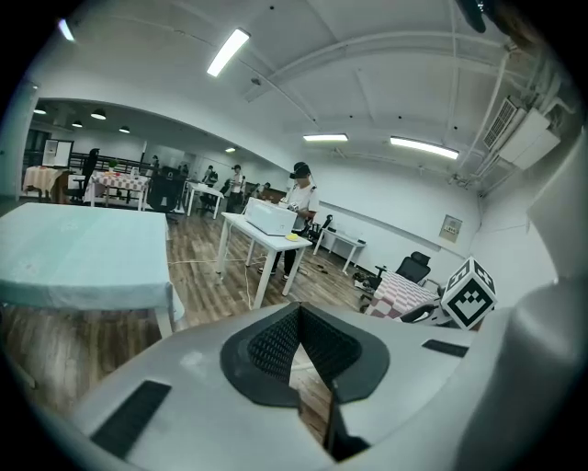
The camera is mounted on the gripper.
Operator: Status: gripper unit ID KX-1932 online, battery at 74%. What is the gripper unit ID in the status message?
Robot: KX-1932.
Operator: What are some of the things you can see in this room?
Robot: There are tables, office chairs, people, ceiling lights, a wooden-look floor and a cube with a black-and-white pattern.
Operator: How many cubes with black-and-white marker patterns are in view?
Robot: One.
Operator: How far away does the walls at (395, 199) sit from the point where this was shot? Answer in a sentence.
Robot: The camera's distance to the walls at (395, 199) comes out to 3.04 metres.
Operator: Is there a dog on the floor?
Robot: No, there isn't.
